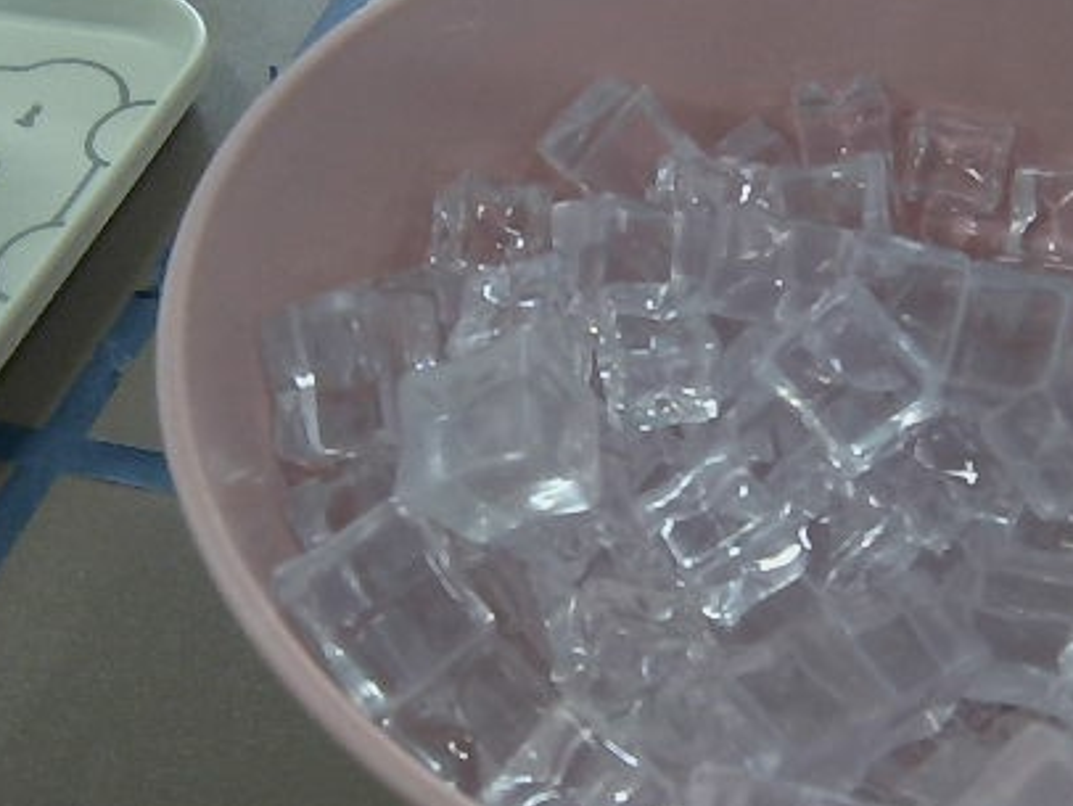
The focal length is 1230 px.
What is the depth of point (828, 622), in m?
0.19
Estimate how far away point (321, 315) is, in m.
0.18
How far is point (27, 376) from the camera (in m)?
0.28
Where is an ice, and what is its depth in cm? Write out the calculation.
Position in the image: (500, 442)
Endpoints: (470, 355), (525, 521)
Apparent span = sqrt((525 - 470)^2 + (521 - 355)^2) = 175 px
True span: about 2.7 cm
Depth = focal length * true span / apparent span = 1230 * 2.7 / 175 = 19.0 cm
